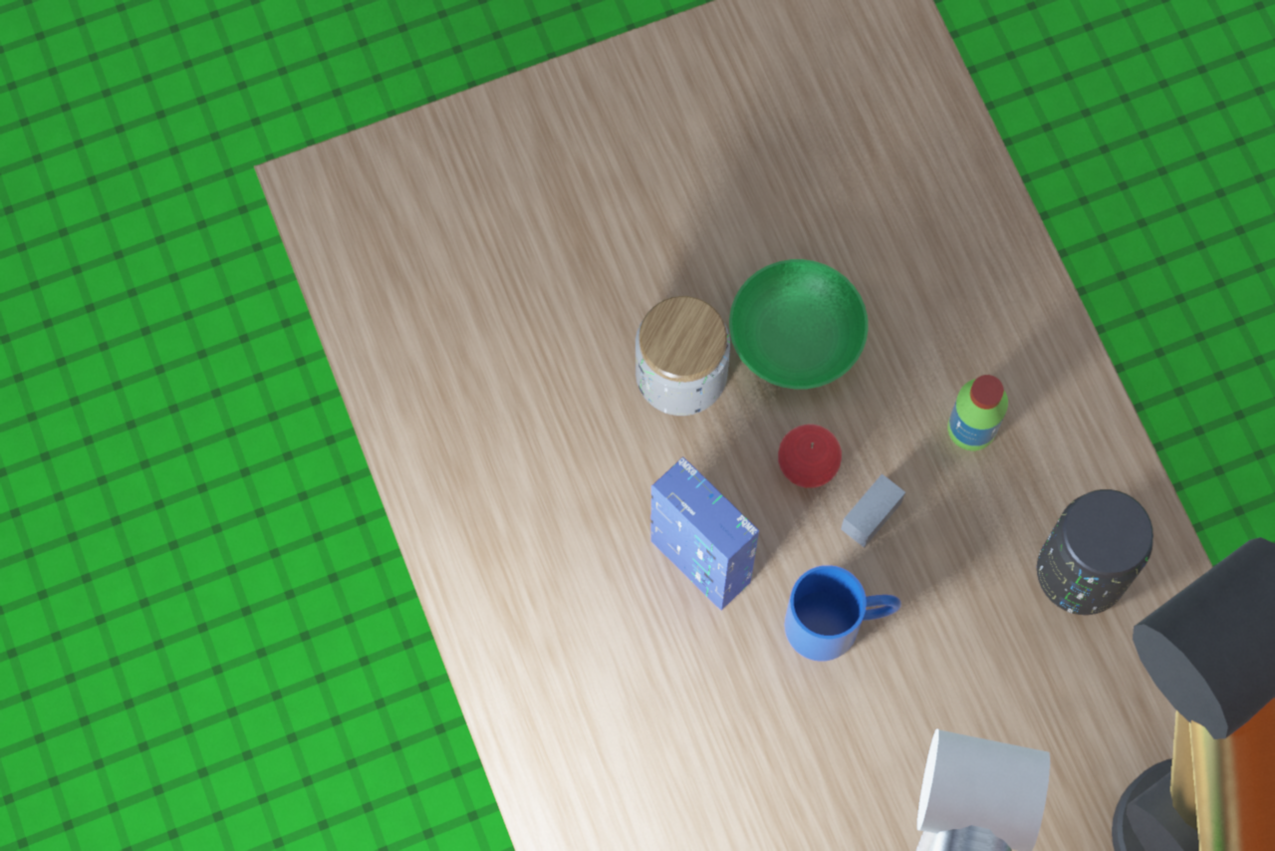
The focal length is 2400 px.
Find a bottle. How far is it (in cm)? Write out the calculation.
Position in the image: (977, 413)
Edge pixels: (955, 403), (1001, 421)
Apparent size = √((1001 - 955)² + (421 - 403)²) = 49 px
Physical size ≈ 4.5 cm
Distance = focal length × physical size / apparent size = 2400 × 4.5 / 49 = 220.4 cm
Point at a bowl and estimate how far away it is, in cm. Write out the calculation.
Position in the image: (798, 324)
Edge pixels: (729, 324), (868, 324)
Apparent size = 868 - 729 = 139 px
Physical size ≈ 13.5 cm
Distance = focal length × physical size / apparent size = 2400 × 13.5 / 139 = 233.1 cm
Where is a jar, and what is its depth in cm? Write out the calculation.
Position in the image: (681, 356)
Edge pixels: (636, 355), (728, 355)
Apparent size = 728 - 636 = 92 px
Physical size ≈ 8.7 cm
Distance = focal length × physical size / apparent size = 2400 × 8.7 / 92 = 227.0 cm
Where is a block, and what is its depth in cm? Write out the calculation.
Position in the image: (873, 510)
Edge pixels: (851, 536), (894, 484)
Apparent size = √((894 - 851)² + (536 - 484)²) = 67 px
Physical size ≈ 6.4 cm
Distance = focal length × physical size / apparent size = 2400 × 6.4 / 67 = 229.3 cm
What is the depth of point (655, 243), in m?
2.39
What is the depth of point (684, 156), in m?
2.42
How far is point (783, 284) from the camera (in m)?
2.36
